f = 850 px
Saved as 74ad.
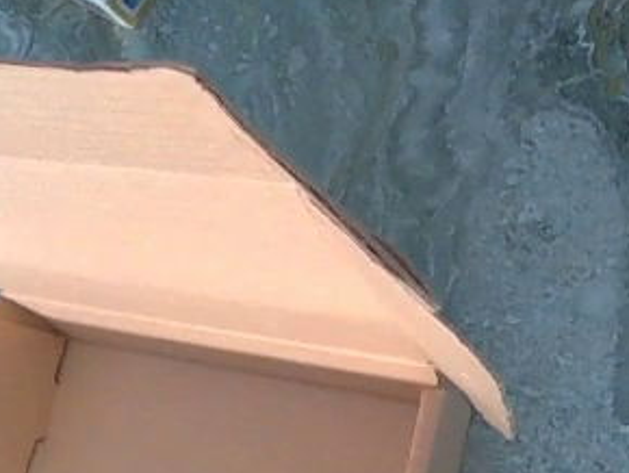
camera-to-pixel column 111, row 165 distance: 13.4 centimeters
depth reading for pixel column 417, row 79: 29.1 centimeters
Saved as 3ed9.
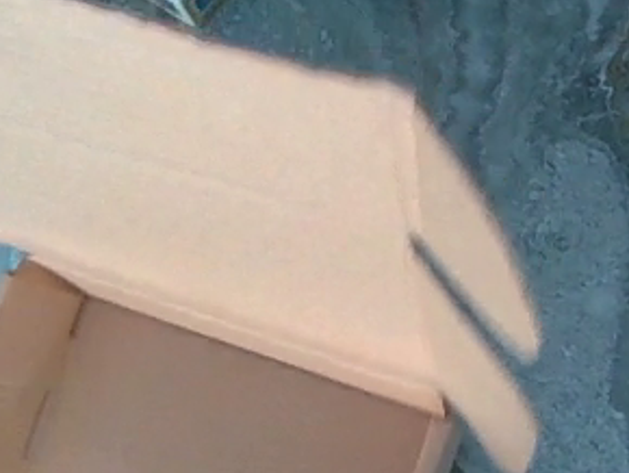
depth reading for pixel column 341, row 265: 17.3 centimeters
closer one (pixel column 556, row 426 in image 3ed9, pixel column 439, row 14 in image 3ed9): pixel column 556, row 426 in image 3ed9
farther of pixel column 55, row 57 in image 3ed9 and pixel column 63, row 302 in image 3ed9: pixel column 63, row 302 in image 3ed9
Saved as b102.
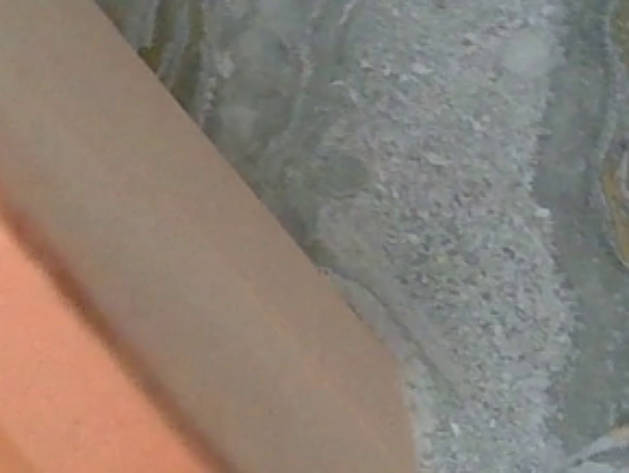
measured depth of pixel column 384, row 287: 21.1 centimeters
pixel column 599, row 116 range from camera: 20.6 centimeters
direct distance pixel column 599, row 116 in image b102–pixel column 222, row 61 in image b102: 9.5 centimeters
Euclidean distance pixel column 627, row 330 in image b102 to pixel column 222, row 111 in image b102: 11.5 centimeters
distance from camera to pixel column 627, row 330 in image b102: 20.3 centimeters
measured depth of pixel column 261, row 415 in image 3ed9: 29.4 centimeters
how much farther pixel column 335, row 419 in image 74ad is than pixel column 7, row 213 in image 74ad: 8.8 centimeters
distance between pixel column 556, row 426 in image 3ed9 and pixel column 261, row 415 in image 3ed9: 10.1 centimeters
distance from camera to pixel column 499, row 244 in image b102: 20.8 centimeters
